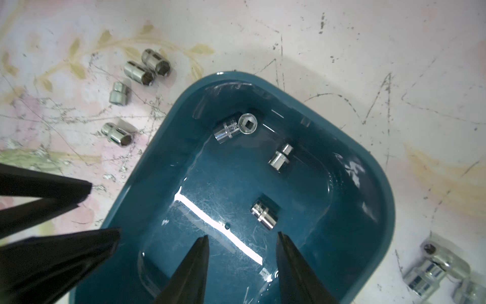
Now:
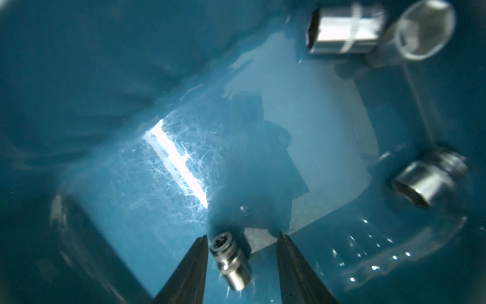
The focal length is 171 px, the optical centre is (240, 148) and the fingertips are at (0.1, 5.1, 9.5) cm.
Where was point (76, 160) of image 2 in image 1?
[142, 233]
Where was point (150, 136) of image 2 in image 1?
[172, 207]
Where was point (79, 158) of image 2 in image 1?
[143, 232]
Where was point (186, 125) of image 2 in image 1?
[185, 194]
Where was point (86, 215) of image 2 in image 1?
[153, 264]
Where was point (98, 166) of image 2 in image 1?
[153, 233]
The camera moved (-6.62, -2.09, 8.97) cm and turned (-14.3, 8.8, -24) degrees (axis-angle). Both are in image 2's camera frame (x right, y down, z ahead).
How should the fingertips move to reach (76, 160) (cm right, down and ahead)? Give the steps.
In image 1: (142, 233)
Lens distortion: small, but non-square pixels can throw off triangulation
Estimated depth: about 8.9 cm
Right of the camera = (x - centre x) * depth / focal length = (76 - 240) * 8.9 / 171 = -8.5 cm
Down from the camera = (y - centre y) * depth / focal length = (160 - 148) * 8.9 / 171 = 0.6 cm
From the fingertips = (right, down, depth) - fingertips = (-8.5, 0.6, 8.9) - (0.1, 5.1, 9.5) = (-8.6, -4.5, -0.6) cm
Would the fingertips close on that exact spot? no
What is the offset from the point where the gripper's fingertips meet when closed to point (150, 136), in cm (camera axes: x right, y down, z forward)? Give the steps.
In image 1: (172, 207)
Lens distortion: small, but non-square pixels can throw off triangulation
Estimated depth: about 9.6 cm
Right of the camera = (x - centre x) * depth / focal length = (150 - 240) * 9.6 / 171 = -5.1 cm
Down from the camera = (y - centre y) * depth / focal length = (136 - 148) * 9.6 / 171 = -0.7 cm
From the fingertips = (right, down, depth) - fingertips = (-5.1, -0.7, 9.6) - (0.1, 5.1, 9.5) = (-5.2, -5.8, 0.1) cm
Would the fingertips close on that exact spot? no
